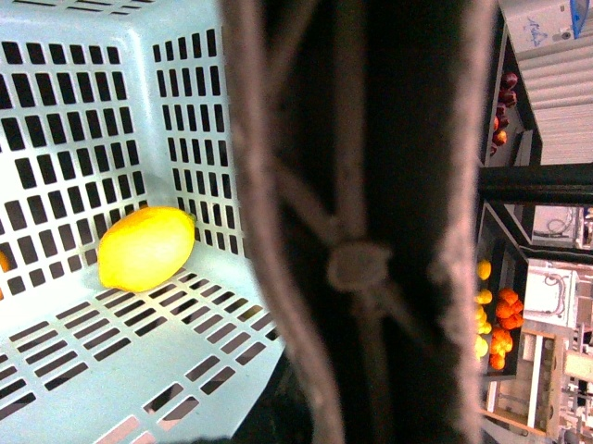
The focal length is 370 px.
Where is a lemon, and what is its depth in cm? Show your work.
Location: (146, 247)
Edge pixels: (97, 249), (193, 249)
Size in pixels = 193 - 97 = 96 px
Physical size ~ 7.4 cm
Distance from the camera = focal length * physical size / size in pixels = 370 * 7.4 / 96 = 28.5 cm
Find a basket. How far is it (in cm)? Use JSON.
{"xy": [140, 92], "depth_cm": 29.4}
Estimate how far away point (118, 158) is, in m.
0.30
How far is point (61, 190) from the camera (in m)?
0.27
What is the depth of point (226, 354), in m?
0.24
